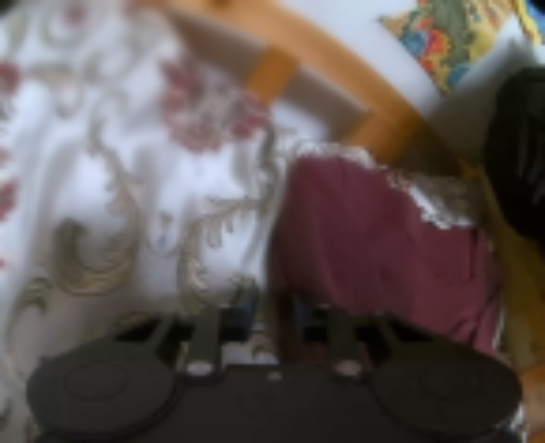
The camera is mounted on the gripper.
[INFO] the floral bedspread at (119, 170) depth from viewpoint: 0.166 m
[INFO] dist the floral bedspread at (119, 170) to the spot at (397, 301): 0.276 m
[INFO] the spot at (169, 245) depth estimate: 0.167 m
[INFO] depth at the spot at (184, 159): 0.207 m
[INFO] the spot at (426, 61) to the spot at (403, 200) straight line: 0.291 m
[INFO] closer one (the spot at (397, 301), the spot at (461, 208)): The spot at (397, 301)
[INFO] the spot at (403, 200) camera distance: 0.324 m
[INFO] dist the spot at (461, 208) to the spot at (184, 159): 0.429 m
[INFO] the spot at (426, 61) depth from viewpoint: 0.330 m
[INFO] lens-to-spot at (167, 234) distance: 0.170 m
